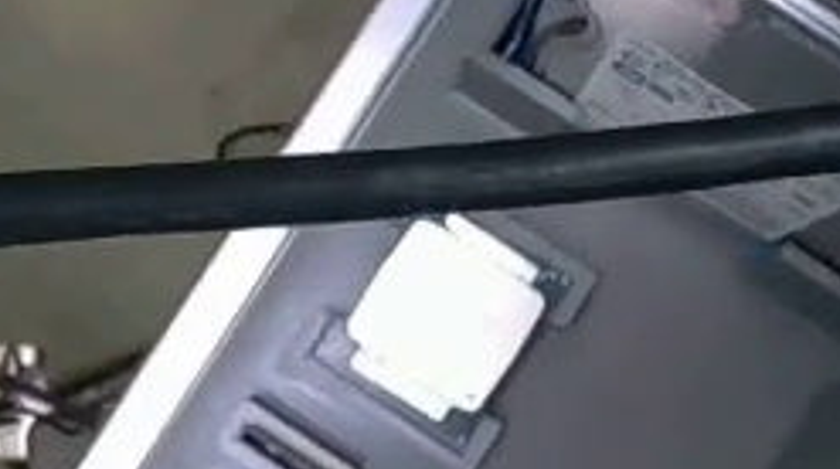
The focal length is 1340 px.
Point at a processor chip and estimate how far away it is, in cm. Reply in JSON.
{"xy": [457, 317], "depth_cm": 35.5}
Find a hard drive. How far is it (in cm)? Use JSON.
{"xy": [732, 35], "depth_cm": 24.4}
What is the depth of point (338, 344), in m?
0.36
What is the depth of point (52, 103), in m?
1.26
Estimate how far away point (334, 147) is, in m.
0.38
